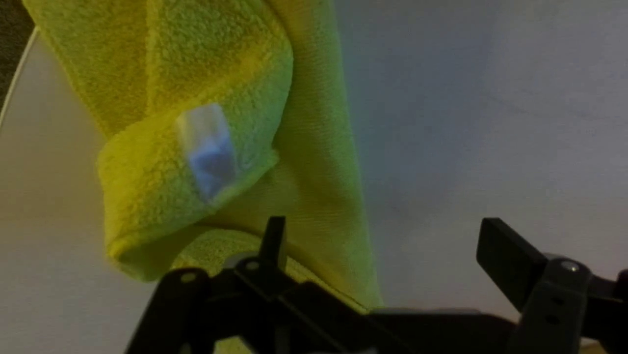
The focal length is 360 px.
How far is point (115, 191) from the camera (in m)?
0.16
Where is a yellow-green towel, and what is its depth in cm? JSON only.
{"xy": [162, 57], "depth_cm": 15.9}
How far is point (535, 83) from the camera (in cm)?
18.0
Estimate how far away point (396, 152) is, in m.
0.20
